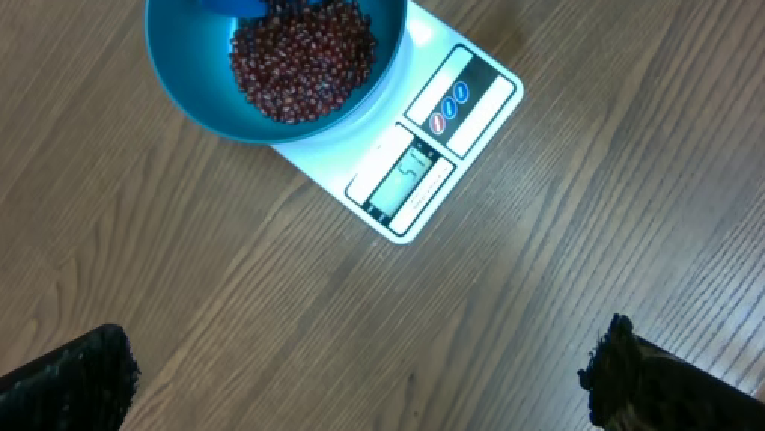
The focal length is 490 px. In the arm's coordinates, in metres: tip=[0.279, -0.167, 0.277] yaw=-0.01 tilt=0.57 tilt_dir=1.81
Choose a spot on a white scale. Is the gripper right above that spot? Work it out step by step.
White scale: at (389, 162)
Where the gripper would land: (427, 260)
Offset right in the picture ~ -0.028 m
Offset up in the picture ~ 0.073 m
Picture right, in the arm's axes = (cos(yaw), sin(yaw)) = (cos(-0.01), sin(-0.01)) = (1.000, -0.010)
Picture up, in the arm's axes = (-sin(yaw), cos(yaw)) = (0.010, 1.000)
Move = offset right * picture right + offset up * picture up = -0.028 * (1.000, -0.010) + 0.073 * (0.010, 1.000) = (-0.027, 0.073) m
Goal = tip + move = (0.279, -0.167) + (-0.027, 0.073) = (0.252, -0.094) m
Length of the move = sqrt((-0.027)**2 + 0.073**2) = 0.078 m
Lined up (within 0.02 m)? 0.078 >= 0.02, so no
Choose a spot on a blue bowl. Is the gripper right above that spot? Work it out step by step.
Blue bowl: at (187, 30)
Where the gripper would land: (427, 260)
Offset right in the picture ~ -0.161 m
Offset up in the picture ~ 0.157 m
Picture right, in the arm's axes = (cos(yaw), sin(yaw)) = (cos(-0.01), sin(-0.01)) = (1.000, -0.010)
Picture up, in the arm's axes = (-sin(yaw), cos(yaw)) = (0.010, 1.000)
Move = offset right * picture right + offset up * picture up = -0.161 * (1.000, -0.010) + 0.157 * (0.010, 1.000) = (-0.159, 0.159) m
Goal = tip + move = (0.279, -0.167) + (-0.159, 0.159) = (0.120, -0.008) m
Length of the move = sqrt((-0.159)**2 + 0.159**2) = 0.225 m
Lined up (within 0.02 m)? 0.225 >= 0.02, so no
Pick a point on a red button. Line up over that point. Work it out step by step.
Red button: at (438, 124)
Where the gripper would land: (427, 260)
Offset right in the picture ~ 0.009 m
Offset up in the picture ~ 0.100 m
Picture right, in the arm's axes = (cos(yaw), sin(yaw)) = (cos(-0.01), sin(-0.01)) = (1.000, -0.010)
Picture up, in the arm's axes = (-sin(yaw), cos(yaw)) = (0.010, 1.000)
Move = offset right * picture right + offset up * picture up = 0.009 * (1.000, -0.010) + 0.100 * (0.010, 1.000) = (0.010, 0.100) m
Goal = tip + move = (0.279, -0.167) + (0.010, 0.100) = (0.289, -0.067) m
Length of the move = sqrt(0.010**2 + 0.100**2) = 0.100 m
Already lined up (within 0.02 m)? 0.100 >= 0.02, so no
